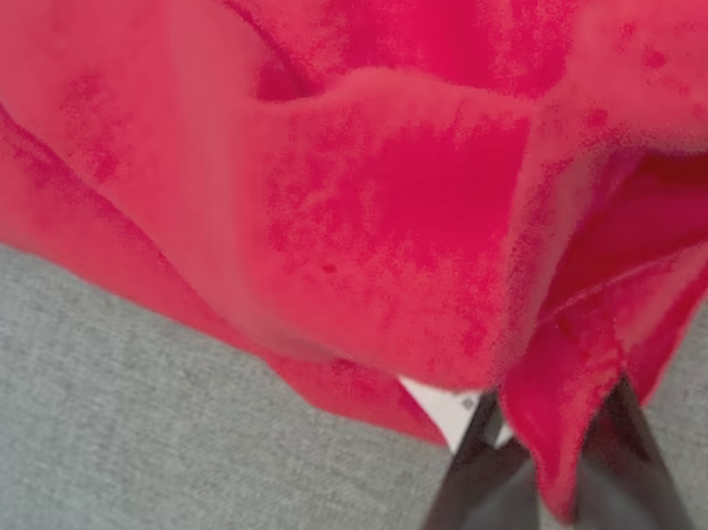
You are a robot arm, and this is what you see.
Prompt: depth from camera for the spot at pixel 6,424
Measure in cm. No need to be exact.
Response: 17 cm.

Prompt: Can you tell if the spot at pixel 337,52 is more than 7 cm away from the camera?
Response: Yes.

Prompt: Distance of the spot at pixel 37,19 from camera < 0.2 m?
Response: Yes.

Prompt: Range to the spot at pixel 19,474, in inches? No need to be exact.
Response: 7 in.

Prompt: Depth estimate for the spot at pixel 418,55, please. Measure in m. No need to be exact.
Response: 0.13 m.

